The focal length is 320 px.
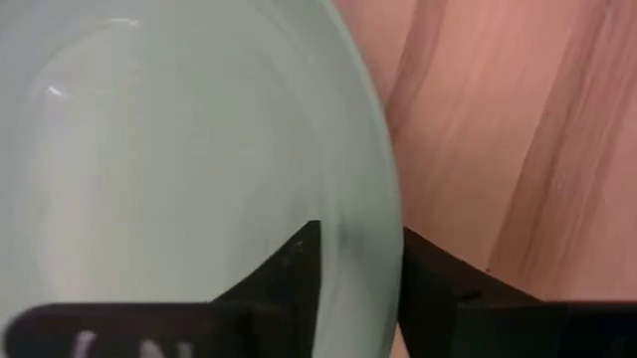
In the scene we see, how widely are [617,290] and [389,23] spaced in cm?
11.2

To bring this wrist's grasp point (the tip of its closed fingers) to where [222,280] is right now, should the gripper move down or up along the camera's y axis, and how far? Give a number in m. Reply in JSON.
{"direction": "down", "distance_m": 0.021}

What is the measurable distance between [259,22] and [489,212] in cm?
10.7

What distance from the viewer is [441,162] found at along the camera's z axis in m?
0.11

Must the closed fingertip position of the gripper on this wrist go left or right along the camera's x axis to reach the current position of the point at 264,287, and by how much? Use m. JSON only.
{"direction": "left", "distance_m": 0.021}

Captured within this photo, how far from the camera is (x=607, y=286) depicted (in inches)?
3.85

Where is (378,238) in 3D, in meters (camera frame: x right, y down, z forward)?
(0.019, 0.019, 0.108)

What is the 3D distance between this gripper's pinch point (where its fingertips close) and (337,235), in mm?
8

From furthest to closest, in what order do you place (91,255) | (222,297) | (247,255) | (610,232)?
(91,255), (247,255), (610,232), (222,297)

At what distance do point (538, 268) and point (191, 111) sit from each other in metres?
0.14

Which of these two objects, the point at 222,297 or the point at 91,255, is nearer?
the point at 222,297

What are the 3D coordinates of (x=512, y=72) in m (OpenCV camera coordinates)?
(0.062, -0.036, 0.103)

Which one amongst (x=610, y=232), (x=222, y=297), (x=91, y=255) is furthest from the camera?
(x=91, y=255)

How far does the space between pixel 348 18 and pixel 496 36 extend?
1.98 inches

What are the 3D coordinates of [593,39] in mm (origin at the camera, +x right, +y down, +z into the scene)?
(83, -44, 97)

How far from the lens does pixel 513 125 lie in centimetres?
10.4

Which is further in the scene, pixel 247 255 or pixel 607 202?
pixel 247 255

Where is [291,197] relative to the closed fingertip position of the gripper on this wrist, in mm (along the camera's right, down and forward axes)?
(-21, -13, 13)

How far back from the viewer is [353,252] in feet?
0.37

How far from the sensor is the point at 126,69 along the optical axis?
137mm

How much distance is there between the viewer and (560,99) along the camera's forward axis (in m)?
0.10

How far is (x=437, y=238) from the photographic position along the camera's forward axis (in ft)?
0.36

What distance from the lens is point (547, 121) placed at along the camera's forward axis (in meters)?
0.10

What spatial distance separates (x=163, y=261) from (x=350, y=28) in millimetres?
121

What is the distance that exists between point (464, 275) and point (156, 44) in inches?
5.56

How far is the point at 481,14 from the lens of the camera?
4.15 inches

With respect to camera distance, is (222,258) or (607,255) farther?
(222,258)
